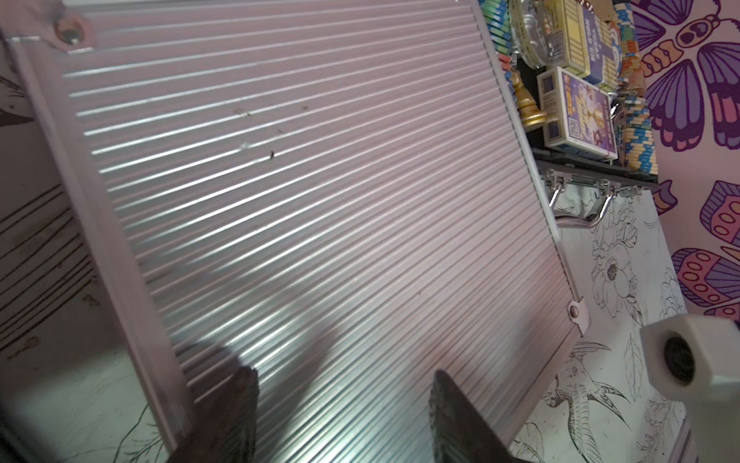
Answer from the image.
camera-nearest of point 131,379 and point 155,0	Point 155,0
point 131,379 distance from point 246,329	7 centimeters
depth of point 280,21	11 centimeters
camera-to-point 246,329 distance	10 centimeters
